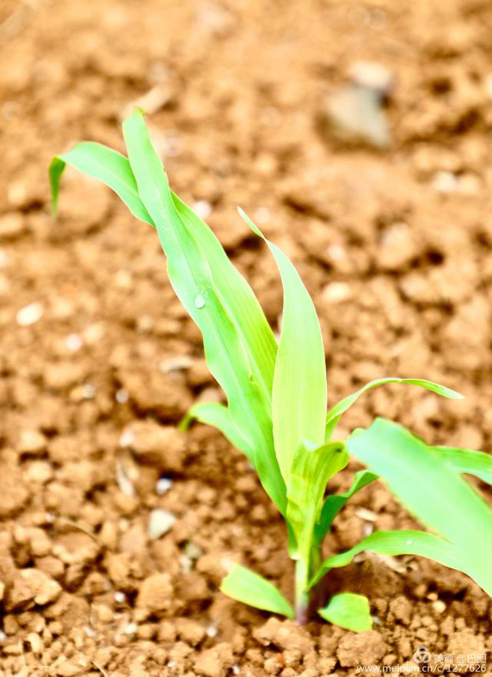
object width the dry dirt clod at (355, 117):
4.1 cm
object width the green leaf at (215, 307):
2.6 cm
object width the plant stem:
0.5 cm
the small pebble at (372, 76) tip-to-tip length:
2.5 cm
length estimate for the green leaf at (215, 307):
17.1 cm
